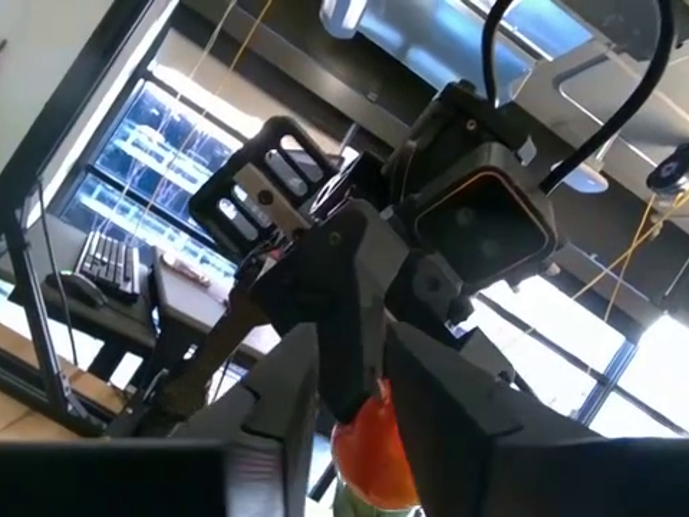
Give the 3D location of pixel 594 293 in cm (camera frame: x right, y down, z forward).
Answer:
(205.1, 29.0, 393.5)

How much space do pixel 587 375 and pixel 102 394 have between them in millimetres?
4204

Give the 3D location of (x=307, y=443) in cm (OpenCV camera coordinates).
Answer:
(-0.7, 3.4, 8.5)

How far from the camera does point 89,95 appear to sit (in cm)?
64.6

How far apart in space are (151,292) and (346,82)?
2.869 m

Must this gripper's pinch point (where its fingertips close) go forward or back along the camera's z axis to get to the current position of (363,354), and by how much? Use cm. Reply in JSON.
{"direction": "forward", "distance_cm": 2.3}

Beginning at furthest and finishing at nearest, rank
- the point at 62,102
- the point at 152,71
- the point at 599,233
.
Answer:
the point at 599,233 → the point at 152,71 → the point at 62,102

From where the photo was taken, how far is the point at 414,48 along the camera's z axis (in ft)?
9.939

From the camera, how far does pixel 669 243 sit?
12.672 feet

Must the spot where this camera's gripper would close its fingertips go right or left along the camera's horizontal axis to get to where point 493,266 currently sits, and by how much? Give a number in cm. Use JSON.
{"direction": "right", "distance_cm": 6.3}

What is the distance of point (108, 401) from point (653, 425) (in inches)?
183.90

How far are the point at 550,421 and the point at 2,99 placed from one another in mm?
3981

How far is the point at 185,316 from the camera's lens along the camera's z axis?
1.023 metres

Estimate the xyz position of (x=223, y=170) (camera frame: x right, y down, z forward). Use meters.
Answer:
(-0.050, -0.036, 0.185)

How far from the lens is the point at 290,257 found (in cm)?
17.4

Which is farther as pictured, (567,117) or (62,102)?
(567,117)

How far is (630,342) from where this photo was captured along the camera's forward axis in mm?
4068

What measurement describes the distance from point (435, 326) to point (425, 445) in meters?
0.127

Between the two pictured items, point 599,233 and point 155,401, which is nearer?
point 155,401

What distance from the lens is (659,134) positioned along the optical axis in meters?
3.247

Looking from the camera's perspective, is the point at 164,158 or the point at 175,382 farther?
the point at 164,158

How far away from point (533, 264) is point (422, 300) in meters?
0.051

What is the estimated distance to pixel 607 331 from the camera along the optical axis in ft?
13.389

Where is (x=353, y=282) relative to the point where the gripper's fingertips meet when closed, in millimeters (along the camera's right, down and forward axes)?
(0, -10, 47)

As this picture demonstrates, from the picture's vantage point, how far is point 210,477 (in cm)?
3.4

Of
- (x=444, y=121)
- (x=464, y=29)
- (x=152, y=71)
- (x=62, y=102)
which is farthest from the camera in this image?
(x=152, y=71)

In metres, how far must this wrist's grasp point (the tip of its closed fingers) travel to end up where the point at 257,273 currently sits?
0.091
